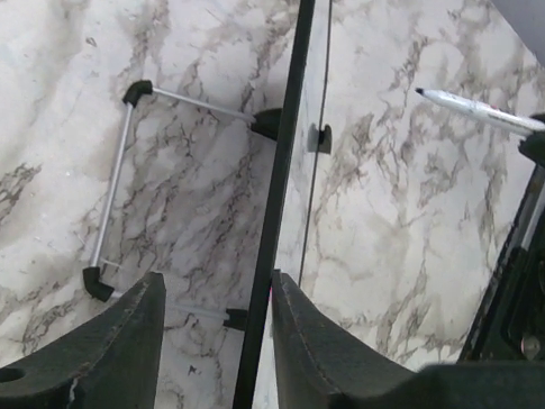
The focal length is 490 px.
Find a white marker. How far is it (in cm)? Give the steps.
Pixel: (518, 125)
Edges: (414, 90), (539, 131)
Span in pixels = √((539 - 414)² + (131 - 90)²) = 132 px
Actual span ≈ 7.2 cm
Distance from the camera = focal length × actual span / span in pixels = 490 × 7.2 / 132 = 26.7 cm
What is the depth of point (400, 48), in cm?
50.8
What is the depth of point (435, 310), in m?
0.45
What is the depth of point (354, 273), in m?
0.41
